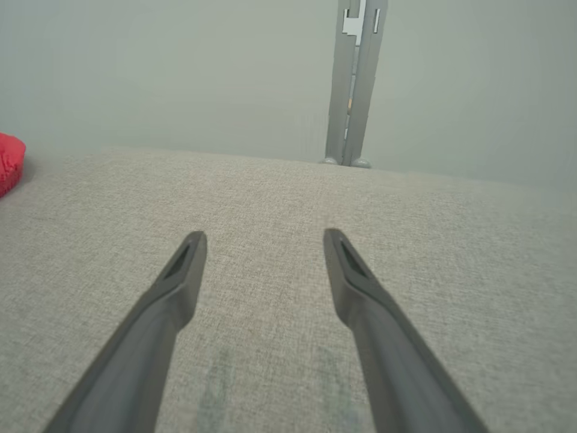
Find the distance between the spot at pixel (166,83) and the camera. Measure in millimeters. A rough figure will do. Leave out the unit.

606

Range to the spot at pixel (546,350), in millimeters? A rough figure will do. Leave out the unit.

150

Does the camera see the spot at pixel (50,267) from a shorter distance than the spot at pixel (500,122)? Yes or no?

yes

What is the direct line distance between the spot at pixel (500,122) and the spot at pixel (435,311), in millimeters? A rough figure will do. Leave out the unit.

536

Measure how far the spot at pixel (541,175) and the spot at pixel (123,211) are from each other. Measure in millimeters. A rough figure will do. Leave out the unit.

713

